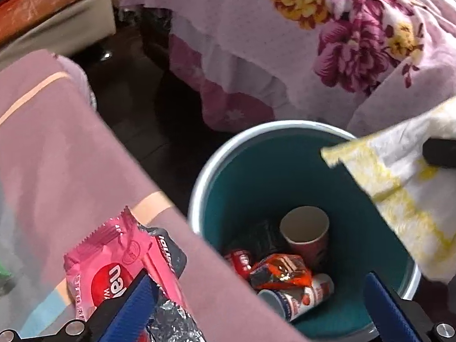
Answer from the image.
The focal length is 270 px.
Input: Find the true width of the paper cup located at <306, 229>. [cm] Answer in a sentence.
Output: The paper cup located at <306, 229> has a width of 8.1 cm.
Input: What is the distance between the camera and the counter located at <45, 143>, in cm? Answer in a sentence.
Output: The estimated depth of the counter located at <45, 143> from the camera is 17.5 cm.
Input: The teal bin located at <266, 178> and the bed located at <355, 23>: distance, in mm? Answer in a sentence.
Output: distance from the teal bin located at <266, 178> to the bed located at <355, 23> is roughly 228 mm
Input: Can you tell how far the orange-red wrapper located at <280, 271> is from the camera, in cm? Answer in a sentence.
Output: In this image, the depth of the orange-red wrapper located at <280, 271> is roughly 34.1 cm.
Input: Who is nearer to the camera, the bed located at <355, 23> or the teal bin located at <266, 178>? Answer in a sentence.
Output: The bed located at <355, 23> and the teal bin located at <266, 178> differ in depth, and the closer of them is the bed.
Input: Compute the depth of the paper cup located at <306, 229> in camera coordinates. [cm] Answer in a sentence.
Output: From the viewpoint of this photo, the paper cup located at <306, 229> is 38.8 cm away.
